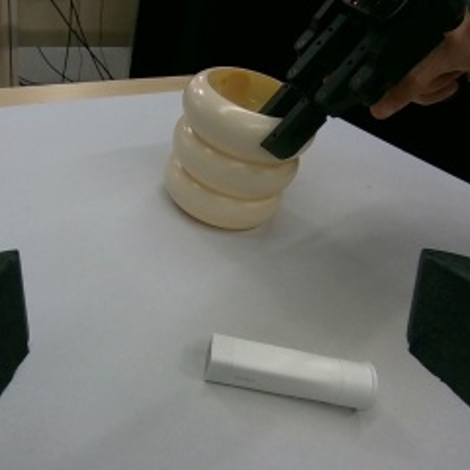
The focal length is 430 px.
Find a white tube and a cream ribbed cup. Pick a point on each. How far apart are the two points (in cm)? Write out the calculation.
White tube: at (292, 373), depth ≈ 22.4 cm
Cream ribbed cup: at (224, 177), depth ≈ 31.1 cm
Difference across the image ≈ 11.8 cm
Depth difference = 31.1 − 22.4 = 8.7 cm
Total distance = √(difference across the image² + depth difference²) = √(11.8² + 8.7²) = 14.7 cm
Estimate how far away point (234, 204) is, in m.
0.326
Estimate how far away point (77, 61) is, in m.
1.805
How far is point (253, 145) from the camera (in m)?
0.292
